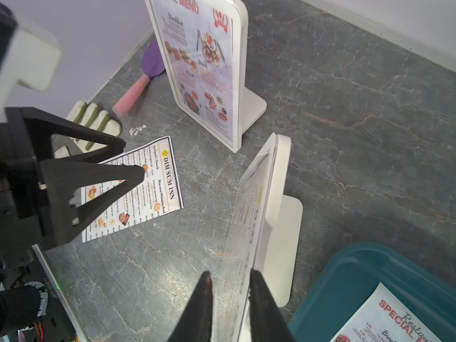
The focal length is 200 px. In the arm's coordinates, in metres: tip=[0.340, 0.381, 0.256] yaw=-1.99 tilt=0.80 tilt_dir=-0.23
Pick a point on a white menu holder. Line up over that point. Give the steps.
White menu holder: at (200, 20)
Going straight down, the gripper lands at: (259, 254)
Offset right in the image ≈ -0.042 m
Offset up in the image ≈ 0.222 m
Image right, in the arm's axes = (cos(yaw), sin(yaw)) = (cos(-1.99), sin(-1.99)) = (-0.407, -0.913)
Image up, in the arm's axes = (-sin(yaw), cos(yaw)) = (0.913, -0.407)
Move = offset right · image right + offset up · image up = -0.042 · (-0.407, -0.913) + 0.222 · (0.913, -0.407) = (0.220, -0.052) m
Goal = tip + move = (0.340, 0.381) + (0.220, -0.052) = (0.560, 0.329) m
Length of the move = √(0.220² + (-0.052)²) = 0.226 m
Lined up before moving (within 0.02 m)? 0.226 ≥ 0.02, so no
